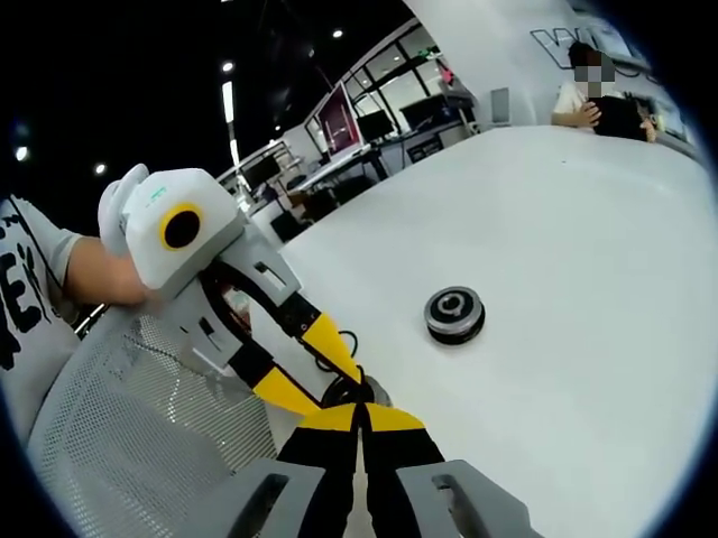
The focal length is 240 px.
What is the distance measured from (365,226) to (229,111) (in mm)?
3273

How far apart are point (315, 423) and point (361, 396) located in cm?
5.7

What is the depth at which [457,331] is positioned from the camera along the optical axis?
0.466 ft

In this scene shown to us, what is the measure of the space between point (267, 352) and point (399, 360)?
0.301ft

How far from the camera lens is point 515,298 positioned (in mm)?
153

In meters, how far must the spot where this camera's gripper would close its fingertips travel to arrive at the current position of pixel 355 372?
0.016

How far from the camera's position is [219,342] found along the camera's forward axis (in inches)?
4.71

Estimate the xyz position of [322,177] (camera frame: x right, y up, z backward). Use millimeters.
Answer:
(-111, 315, -630)

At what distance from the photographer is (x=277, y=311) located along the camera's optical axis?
0.136 m

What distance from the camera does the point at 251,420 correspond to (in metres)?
0.169

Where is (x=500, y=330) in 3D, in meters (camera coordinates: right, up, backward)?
(0.096, -0.030, -0.141)

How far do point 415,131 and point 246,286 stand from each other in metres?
2.184

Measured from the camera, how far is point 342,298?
26.1 centimetres

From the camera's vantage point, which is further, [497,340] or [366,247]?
[366,247]

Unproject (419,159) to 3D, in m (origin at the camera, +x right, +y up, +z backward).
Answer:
(0.500, 1.095, -1.799)

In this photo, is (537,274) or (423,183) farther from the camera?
(423,183)

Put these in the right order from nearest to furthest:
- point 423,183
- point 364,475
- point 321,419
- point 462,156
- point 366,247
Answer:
point 321,419 < point 364,475 < point 366,247 < point 423,183 < point 462,156

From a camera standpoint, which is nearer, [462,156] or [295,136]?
[462,156]

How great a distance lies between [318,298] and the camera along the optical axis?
0.935 ft

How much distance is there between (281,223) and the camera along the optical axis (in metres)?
3.343

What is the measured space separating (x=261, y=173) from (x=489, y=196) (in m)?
3.269

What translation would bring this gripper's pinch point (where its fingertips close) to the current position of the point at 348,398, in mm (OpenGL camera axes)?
(-12, -7, -9)

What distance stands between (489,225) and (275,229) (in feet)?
11.501

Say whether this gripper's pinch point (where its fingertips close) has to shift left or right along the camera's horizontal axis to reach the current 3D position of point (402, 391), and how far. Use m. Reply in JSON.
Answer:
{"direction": "right", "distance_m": 0.023}

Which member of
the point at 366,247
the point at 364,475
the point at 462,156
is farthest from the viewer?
the point at 462,156

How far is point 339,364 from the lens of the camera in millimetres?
133

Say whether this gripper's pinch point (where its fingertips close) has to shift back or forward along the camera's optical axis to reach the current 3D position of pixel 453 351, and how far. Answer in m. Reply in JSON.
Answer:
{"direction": "forward", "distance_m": 0.023}
